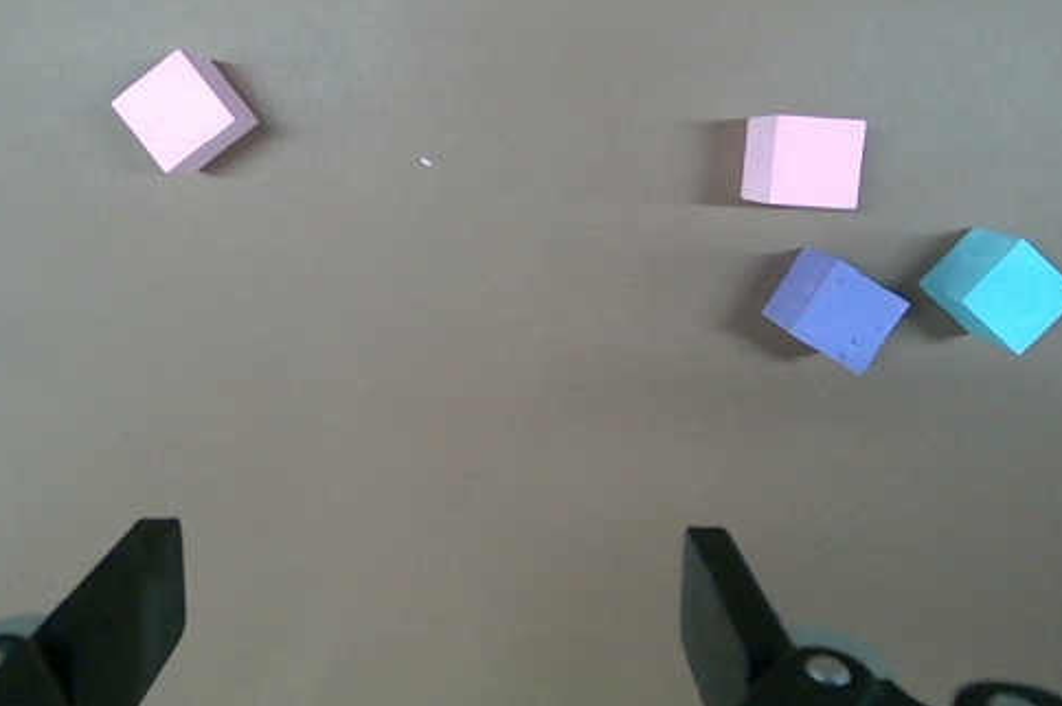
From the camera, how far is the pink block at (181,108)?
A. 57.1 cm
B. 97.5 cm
A
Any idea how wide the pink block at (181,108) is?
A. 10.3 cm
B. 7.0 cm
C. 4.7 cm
B
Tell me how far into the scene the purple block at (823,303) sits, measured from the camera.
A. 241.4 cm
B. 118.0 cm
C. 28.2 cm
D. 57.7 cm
D
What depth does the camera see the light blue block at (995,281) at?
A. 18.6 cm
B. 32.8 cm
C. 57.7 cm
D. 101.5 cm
C
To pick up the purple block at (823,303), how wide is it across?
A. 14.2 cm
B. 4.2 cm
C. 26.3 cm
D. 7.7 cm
D
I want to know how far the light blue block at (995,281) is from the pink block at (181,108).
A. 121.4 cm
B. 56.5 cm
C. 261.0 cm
B
